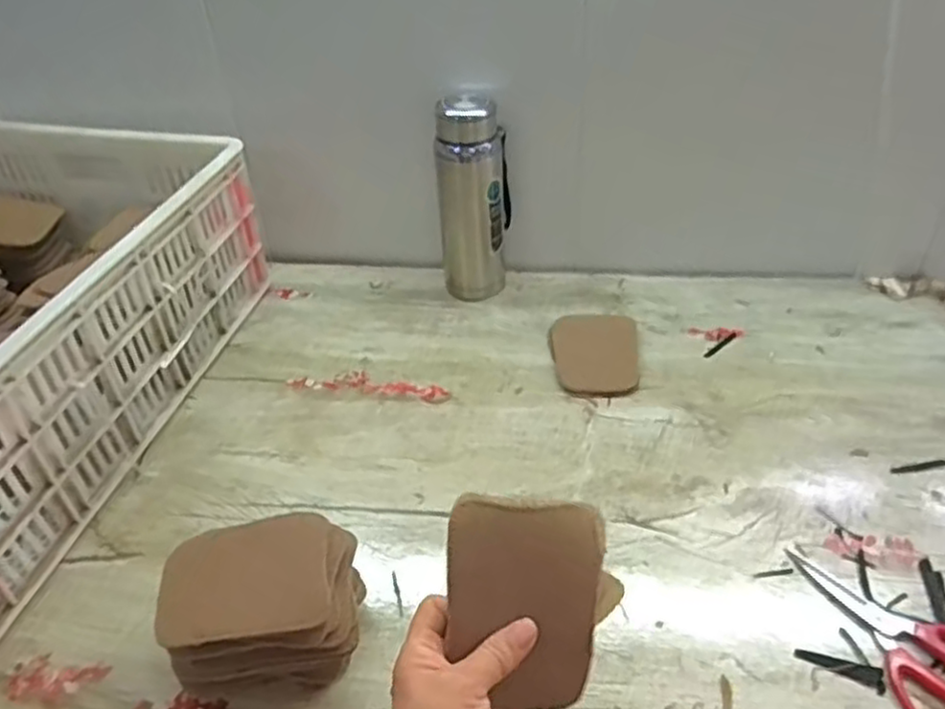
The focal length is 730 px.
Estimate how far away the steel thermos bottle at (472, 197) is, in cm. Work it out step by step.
Endpoints: (465, 92), (481, 300)
Physical size ≈ 23.8 cm
Apparent size = √((481 - 465)² + (300 - 92)²) = 209 px
Depth = focal length × physical size / apparent size = 730 × 23.8 / 209 = 83.1 cm
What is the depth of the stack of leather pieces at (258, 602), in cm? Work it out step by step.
Endpoints: (156, 600), (364, 600)
Physical size ≈ 14.6 cm
Apparent size = 364 - 156 = 208 px
Depth = focal length × physical size / apparent size = 730 × 14.6 / 208 = 51.2 cm
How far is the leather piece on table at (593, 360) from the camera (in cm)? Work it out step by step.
Endpoints: (550, 355), (639, 355)
Physical size ≈ 9.4 cm
Apparent size = 639 - 550 = 89 px
Depth = focal length × physical size / apparent size = 730 × 9.4 / 89 = 77.1 cm
